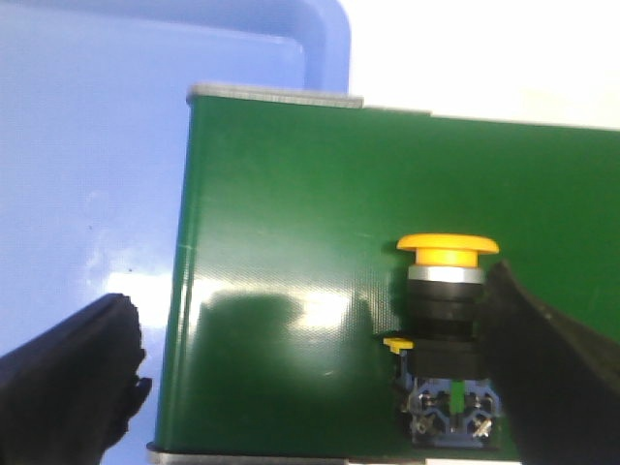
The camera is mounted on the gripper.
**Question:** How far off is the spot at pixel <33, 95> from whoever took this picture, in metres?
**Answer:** 0.275 metres.

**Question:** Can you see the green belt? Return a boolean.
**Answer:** True

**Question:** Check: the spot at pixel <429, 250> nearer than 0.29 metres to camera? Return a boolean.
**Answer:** True

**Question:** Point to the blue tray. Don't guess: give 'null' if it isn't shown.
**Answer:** <98, 146>

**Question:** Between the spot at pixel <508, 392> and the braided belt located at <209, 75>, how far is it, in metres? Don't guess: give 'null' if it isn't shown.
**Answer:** null

